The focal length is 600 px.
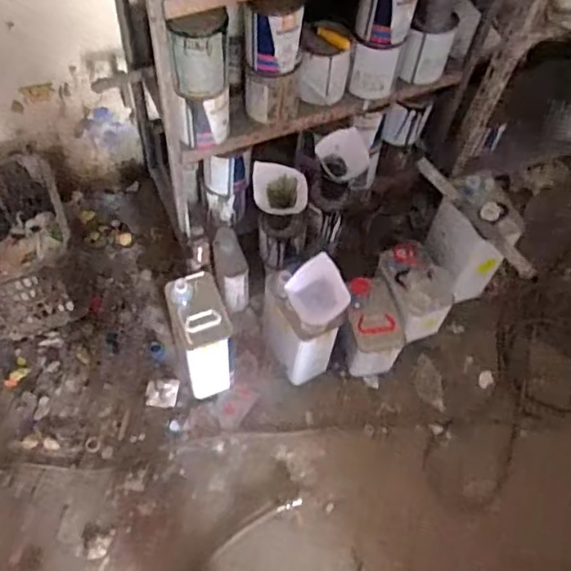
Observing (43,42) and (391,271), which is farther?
(391,271)

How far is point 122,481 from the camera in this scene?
51.16 inches

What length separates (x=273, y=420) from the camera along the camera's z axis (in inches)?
55.71

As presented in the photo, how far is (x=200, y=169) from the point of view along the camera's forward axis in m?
1.399

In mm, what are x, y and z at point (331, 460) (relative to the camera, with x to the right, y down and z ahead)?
(98, 388, 1385)

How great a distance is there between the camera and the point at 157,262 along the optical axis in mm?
1591

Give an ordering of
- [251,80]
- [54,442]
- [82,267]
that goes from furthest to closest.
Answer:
1. [82,267]
2. [54,442]
3. [251,80]

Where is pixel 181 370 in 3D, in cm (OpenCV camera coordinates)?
(-25.3, 20.3, 142.8)

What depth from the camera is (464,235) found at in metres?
1.403

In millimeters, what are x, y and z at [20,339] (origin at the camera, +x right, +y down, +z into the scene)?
(-648, 133, 1417)

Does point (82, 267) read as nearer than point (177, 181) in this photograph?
No

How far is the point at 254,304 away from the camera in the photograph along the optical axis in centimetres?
153.5

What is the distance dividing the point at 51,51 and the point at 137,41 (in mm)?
192

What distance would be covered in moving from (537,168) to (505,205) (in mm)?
540

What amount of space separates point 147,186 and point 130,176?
56 millimetres

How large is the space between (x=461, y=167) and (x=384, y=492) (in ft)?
2.887

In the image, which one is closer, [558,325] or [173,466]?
[173,466]

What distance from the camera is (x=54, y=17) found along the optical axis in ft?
3.873

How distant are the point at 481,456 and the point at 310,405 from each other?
1.292 feet

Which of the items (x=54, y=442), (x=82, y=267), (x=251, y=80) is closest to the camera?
(x=251, y=80)

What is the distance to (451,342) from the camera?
59.90 inches

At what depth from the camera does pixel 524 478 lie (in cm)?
141.2

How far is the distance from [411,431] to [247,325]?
1.485 ft
